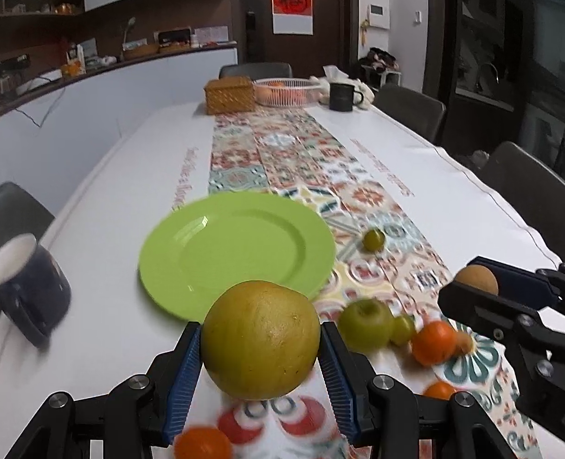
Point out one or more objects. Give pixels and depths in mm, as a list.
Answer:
- black mug (341,96): 871 mm
- green apple (365,322): 205 mm
- brown fruit (478,277): 132 mm
- dark blue mug (29,286): 192 mm
- small green fruit (374,239): 324 mm
- green plate (235,248): 328 mm

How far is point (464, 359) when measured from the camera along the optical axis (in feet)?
0.699

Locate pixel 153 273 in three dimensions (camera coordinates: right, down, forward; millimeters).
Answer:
(-137, 45, 278)

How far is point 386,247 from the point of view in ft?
1.125

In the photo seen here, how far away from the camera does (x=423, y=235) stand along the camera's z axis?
0.364 m

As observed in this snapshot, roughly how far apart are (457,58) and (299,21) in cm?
126.8

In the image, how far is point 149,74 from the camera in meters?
1.566

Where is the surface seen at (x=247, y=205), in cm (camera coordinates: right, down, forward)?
(-4.6, -3.2, 38.2)

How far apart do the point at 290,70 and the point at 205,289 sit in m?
1.329

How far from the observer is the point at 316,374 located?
0.212 meters

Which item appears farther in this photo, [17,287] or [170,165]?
[170,165]

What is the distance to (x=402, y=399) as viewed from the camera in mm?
64

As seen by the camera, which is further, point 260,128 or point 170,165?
point 260,128

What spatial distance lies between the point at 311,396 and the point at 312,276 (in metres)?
0.117

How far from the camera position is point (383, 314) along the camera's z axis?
21.0cm

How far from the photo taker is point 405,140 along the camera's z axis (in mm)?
699

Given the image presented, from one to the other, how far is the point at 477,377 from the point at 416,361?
71 mm

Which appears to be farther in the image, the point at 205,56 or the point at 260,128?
the point at 205,56
